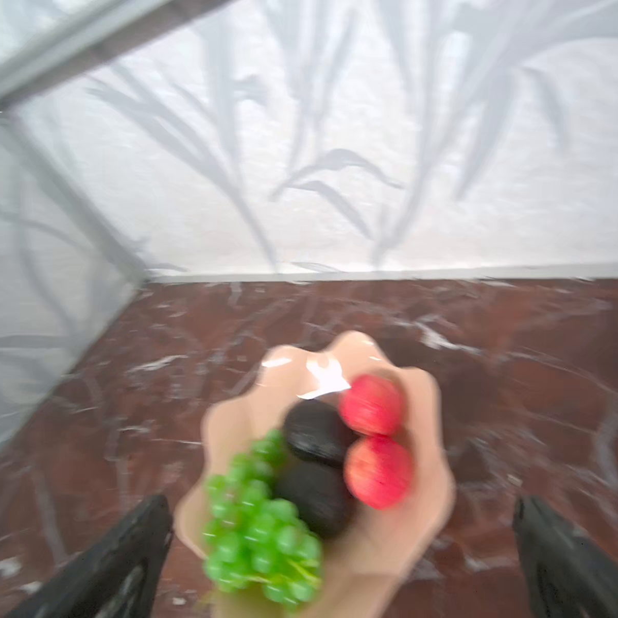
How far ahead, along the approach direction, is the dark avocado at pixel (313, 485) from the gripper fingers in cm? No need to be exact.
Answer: 15 centimetres
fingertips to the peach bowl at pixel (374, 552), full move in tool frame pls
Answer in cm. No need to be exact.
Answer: right by 3 centimetres; down by 20 centimetres; forward by 11 centimetres
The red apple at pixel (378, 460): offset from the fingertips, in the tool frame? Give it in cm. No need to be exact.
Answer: right by 3 centimetres; down by 15 centimetres; forward by 15 centimetres
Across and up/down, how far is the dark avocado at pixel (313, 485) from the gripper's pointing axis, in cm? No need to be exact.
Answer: left by 2 centimetres; down by 18 centimetres
